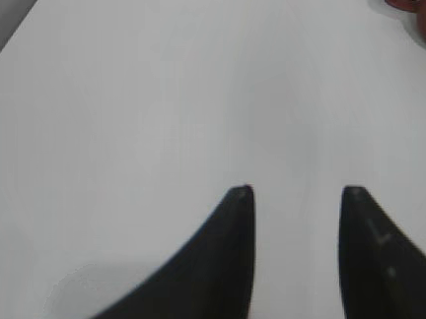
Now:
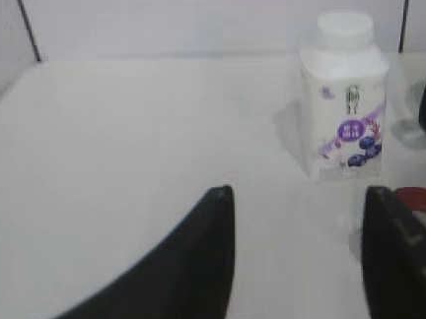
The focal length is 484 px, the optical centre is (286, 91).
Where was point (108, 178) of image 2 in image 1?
out of view
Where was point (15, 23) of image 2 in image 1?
out of view
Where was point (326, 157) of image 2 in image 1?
out of view
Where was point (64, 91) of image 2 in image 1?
out of view
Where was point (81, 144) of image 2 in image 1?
out of view
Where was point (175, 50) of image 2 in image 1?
out of view
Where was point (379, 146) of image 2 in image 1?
out of view
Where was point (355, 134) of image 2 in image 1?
out of view
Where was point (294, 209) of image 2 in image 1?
out of view
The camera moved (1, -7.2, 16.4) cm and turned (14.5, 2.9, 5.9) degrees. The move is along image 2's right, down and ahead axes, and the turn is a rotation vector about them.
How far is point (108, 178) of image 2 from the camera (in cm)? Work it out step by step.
Match in image 1: out of view, so can't triangulate
Estimated depth: about 37.0 cm
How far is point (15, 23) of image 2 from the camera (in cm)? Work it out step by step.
Match in image 1: out of view, so can't triangulate
Estimated depth: about 49.1 cm
